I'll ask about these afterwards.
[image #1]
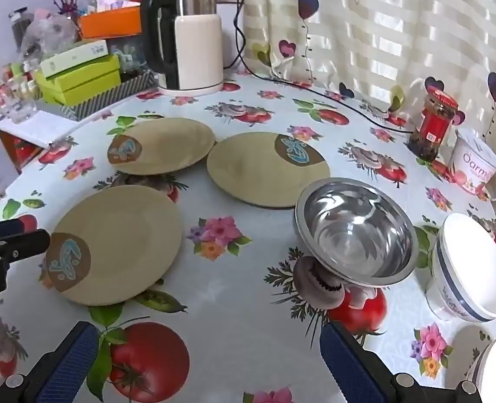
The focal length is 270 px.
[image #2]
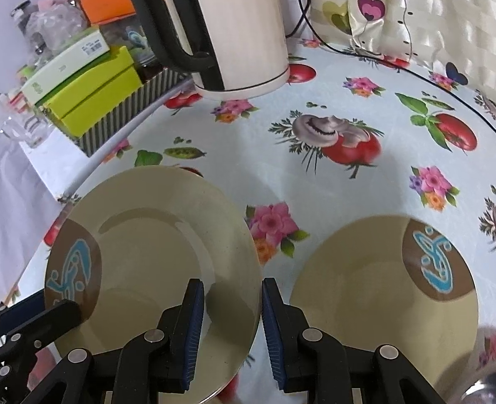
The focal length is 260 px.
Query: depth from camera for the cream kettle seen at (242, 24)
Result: About 24.2 cm.
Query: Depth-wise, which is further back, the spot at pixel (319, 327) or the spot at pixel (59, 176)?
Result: The spot at pixel (59, 176).
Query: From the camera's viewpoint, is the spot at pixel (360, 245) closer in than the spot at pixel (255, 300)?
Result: No.
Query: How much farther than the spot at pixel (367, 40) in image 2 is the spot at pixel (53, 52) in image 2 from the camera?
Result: About 9.2 cm.
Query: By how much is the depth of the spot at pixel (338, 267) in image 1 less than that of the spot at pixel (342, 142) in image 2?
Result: 5.1 cm.
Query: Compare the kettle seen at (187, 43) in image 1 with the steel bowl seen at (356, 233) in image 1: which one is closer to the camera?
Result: The steel bowl.
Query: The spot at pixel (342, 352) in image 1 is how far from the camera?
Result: About 8.2 cm.
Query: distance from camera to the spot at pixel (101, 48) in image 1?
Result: About 44.4 cm.
